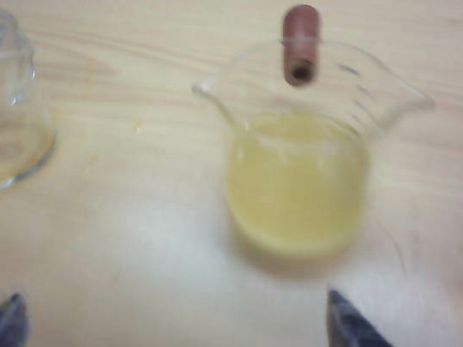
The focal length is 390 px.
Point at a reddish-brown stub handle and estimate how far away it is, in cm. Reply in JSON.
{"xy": [302, 20], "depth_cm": 18.7}
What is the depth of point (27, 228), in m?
0.162
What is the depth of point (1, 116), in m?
0.217
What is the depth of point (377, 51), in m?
0.238
